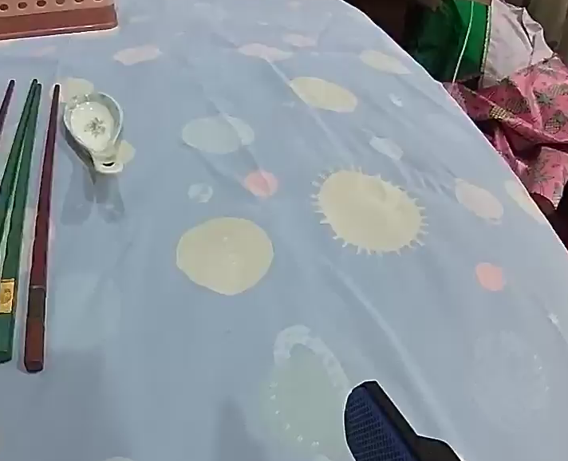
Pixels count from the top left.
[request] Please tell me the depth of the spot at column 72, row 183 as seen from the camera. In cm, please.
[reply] 25.3 centimeters
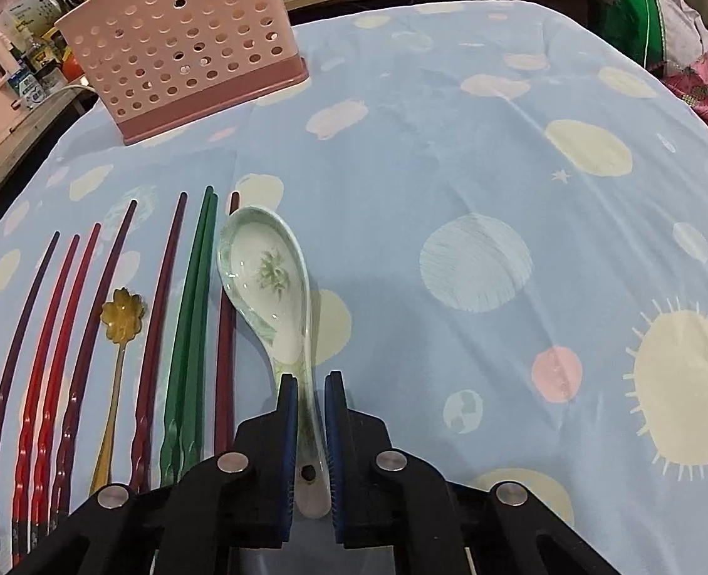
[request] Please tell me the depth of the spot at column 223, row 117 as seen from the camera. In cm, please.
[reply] 27.8 centimeters
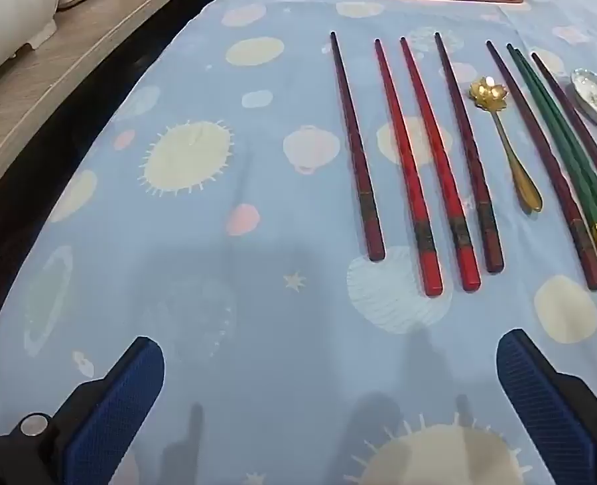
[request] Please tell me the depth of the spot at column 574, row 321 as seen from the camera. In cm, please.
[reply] 15.3 centimeters
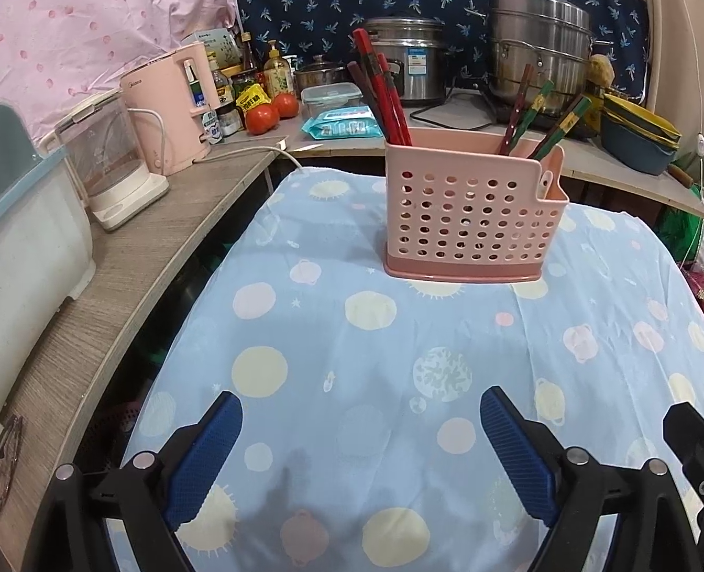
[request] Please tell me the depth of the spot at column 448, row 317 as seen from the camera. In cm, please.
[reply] 29.5 centimeters
